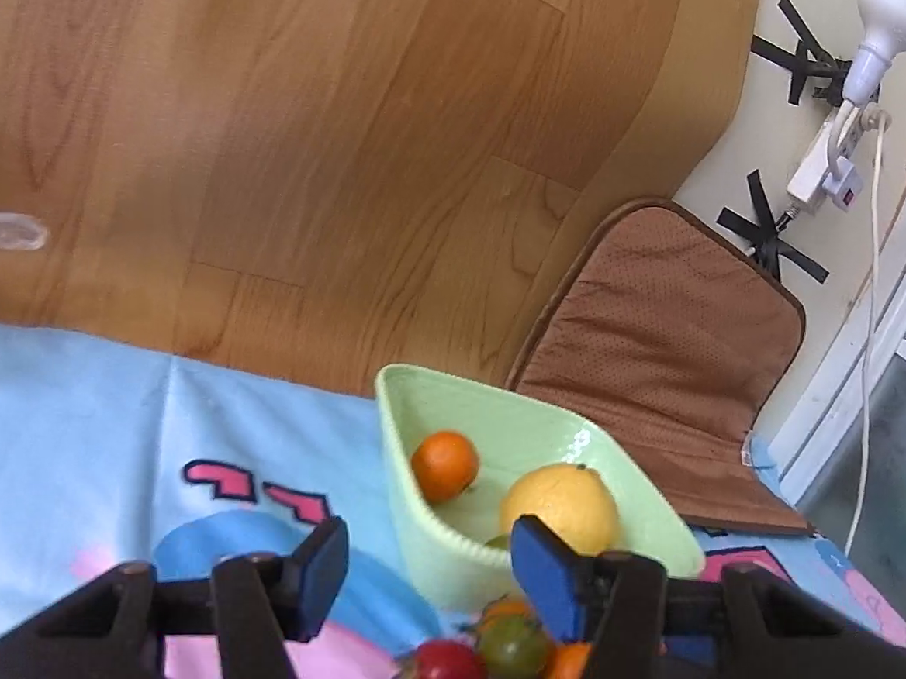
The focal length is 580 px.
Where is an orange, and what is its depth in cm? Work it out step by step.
Position in the image: (444, 462)
Edges: (431, 434), (459, 493)
Span in pixels = sqrt((459 - 431)^2 + (493 - 434)^2) = 65 px
Physical span ≈ 3.3 cm
Depth = focal length * physical span / span in pixels = 580 * 3.3 / 65 = 29.4 cm
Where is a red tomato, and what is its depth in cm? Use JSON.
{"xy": [444, 664], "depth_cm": 19.6}
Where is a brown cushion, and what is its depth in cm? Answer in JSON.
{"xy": [667, 339], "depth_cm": 51.9}
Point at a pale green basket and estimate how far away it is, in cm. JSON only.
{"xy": [516, 434], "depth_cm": 39.1}
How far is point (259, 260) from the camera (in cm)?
39.0
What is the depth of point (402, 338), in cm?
46.1
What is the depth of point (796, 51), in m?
0.41
